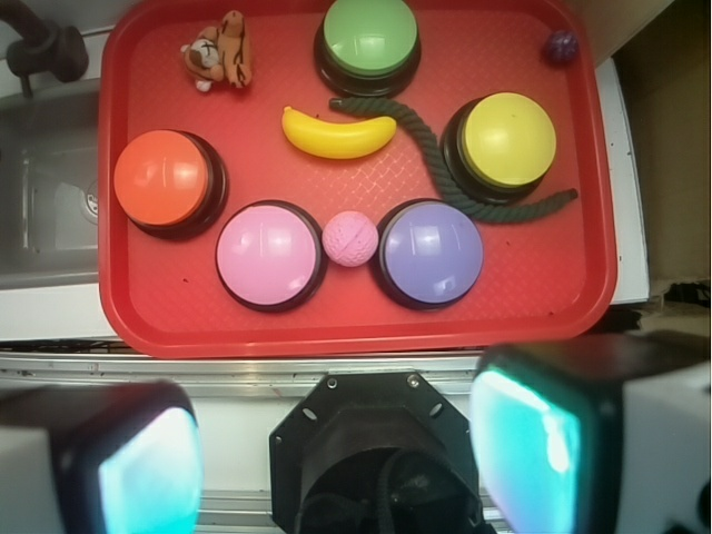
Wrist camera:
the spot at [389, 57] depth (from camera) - 10.4 inches
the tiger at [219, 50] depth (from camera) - 10.4 inches
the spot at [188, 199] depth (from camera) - 10.3 inches
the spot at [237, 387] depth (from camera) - 11.0 inches
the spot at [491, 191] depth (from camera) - 10.7 inches
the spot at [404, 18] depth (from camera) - 10.4 inches
